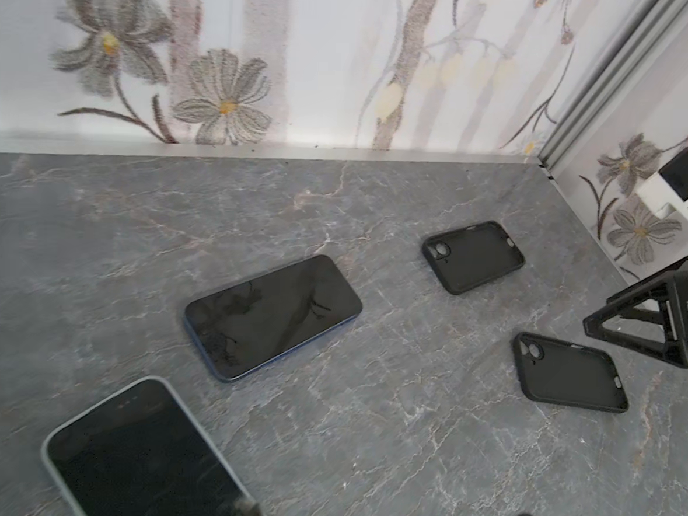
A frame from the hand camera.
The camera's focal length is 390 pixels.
After a horizontal mirror of the image, is the pale-rimmed phone seen at x=153, y=486 found to the left or right of the blue-rimmed phone seen at x=272, y=317?
right
To shift a zoomed-in viewing window from the blue-rimmed phone seen at x=272, y=317 over to the pale-rimmed phone seen at x=153, y=486, would the window move right or left?
left
